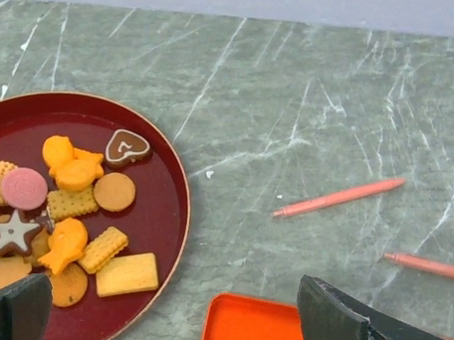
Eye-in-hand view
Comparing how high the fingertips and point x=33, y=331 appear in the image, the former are higher.
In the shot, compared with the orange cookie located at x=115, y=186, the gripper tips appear lower.
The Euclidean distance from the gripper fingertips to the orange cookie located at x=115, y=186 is 30.0 cm.
